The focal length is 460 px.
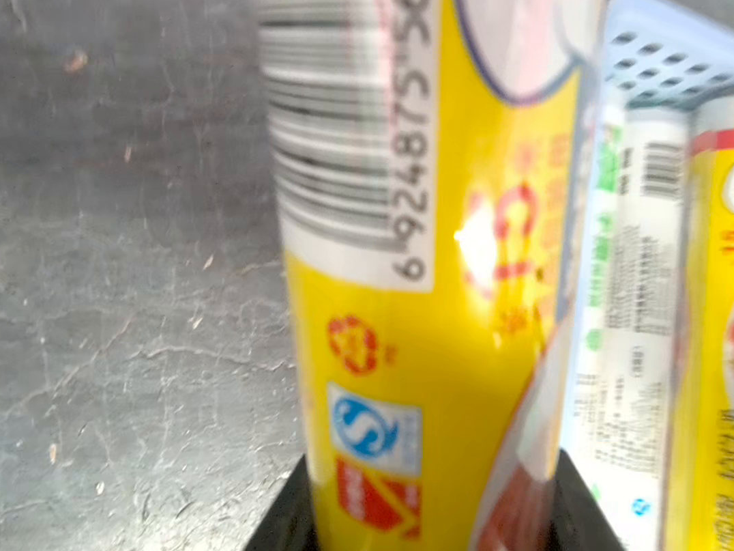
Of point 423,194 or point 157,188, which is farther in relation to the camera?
point 157,188

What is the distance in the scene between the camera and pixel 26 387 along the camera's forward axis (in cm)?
20.2

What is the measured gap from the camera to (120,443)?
0.686 feet

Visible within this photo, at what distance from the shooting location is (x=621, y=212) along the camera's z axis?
0.704 feet

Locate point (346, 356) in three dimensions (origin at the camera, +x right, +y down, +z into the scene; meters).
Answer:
(-0.002, 0.009, 0.056)

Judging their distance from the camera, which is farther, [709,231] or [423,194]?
[709,231]

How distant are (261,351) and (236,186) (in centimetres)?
7.1

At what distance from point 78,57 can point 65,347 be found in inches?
4.36

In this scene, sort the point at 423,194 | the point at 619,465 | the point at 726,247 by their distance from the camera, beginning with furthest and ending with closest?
the point at 619,465, the point at 726,247, the point at 423,194

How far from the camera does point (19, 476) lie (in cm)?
20.3

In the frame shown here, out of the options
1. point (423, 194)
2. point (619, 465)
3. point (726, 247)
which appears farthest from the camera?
point (619, 465)

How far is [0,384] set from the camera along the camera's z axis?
200 millimetres

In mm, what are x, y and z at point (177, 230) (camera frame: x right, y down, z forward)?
(-80, -20, 209)

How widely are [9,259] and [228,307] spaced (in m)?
0.082

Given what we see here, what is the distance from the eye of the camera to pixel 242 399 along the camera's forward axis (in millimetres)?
218

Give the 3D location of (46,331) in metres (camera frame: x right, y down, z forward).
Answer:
(-0.124, 0.019, 0.202)

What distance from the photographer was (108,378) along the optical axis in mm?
207

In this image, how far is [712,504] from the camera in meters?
0.197

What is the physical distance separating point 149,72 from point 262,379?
0.445 feet

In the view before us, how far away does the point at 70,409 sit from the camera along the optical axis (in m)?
0.205

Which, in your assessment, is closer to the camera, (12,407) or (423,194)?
(423,194)

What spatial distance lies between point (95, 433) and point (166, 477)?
0.106ft

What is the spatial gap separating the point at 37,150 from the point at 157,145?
4.3 centimetres
